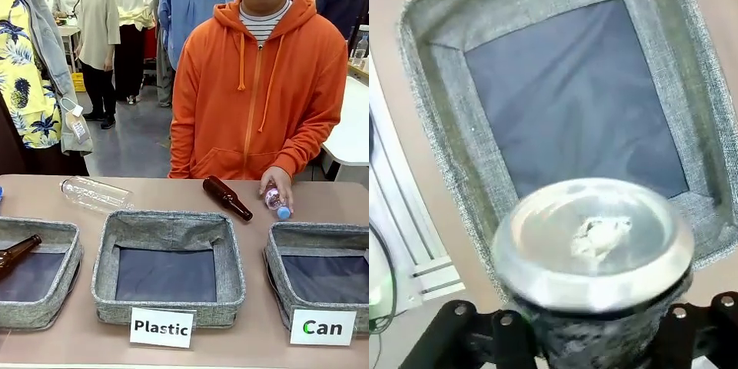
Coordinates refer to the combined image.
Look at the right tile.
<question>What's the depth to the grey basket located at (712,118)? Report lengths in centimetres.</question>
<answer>27.4</answer>
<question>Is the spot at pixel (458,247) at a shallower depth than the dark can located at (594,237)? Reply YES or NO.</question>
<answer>NO.</answer>
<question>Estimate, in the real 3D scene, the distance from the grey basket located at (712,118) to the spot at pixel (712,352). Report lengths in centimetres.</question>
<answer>22.0</answer>
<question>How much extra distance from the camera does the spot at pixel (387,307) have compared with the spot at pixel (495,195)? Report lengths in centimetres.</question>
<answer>16.9</answer>
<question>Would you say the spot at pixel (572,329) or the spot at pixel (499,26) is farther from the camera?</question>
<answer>spot at pixel (499,26)</answer>
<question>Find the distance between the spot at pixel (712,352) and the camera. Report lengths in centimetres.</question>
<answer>10.2</answer>
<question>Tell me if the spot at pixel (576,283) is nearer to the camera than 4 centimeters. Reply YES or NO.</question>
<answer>NO.</answer>
